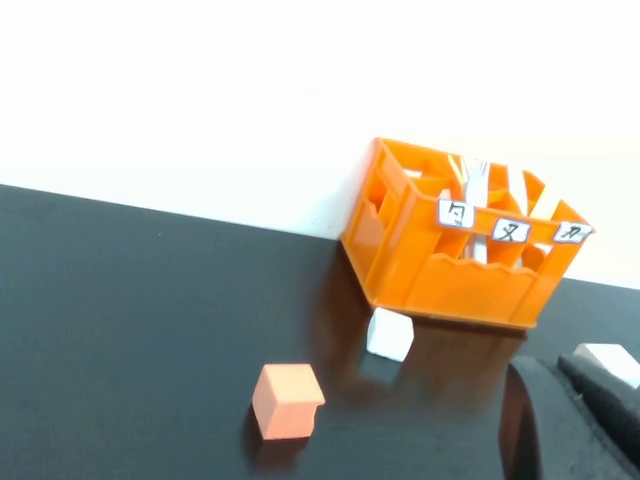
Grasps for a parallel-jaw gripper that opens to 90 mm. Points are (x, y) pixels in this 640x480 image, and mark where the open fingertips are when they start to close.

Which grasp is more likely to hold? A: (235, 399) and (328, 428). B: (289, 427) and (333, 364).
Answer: A

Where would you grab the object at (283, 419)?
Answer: [[230, 412], [329, 405]]

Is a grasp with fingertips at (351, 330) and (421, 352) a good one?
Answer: Yes

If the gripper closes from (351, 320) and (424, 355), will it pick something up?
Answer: Yes

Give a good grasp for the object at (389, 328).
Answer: [[355, 330], [417, 352]]

